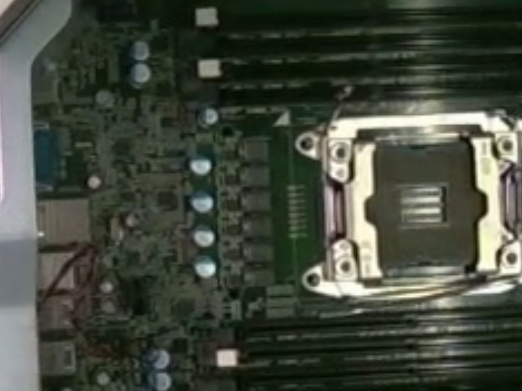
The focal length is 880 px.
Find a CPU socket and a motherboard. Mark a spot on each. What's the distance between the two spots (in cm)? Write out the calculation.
CPU socket: at (423, 198), depth ≈ 35.9 cm
Motherboard: at (394, 274), depth ≈ 35.9 cm
Difference in the image plane ≈ 3.3 cm
Depth difference = 35.9 − 35.9 = 0.0 cm
Straight-line distance = √(difference in the image plane² + depth difference²) = √(3.3² + 0.0²) = 3.3 cm
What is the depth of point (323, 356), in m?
0.360
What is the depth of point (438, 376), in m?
0.361
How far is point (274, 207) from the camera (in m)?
0.358
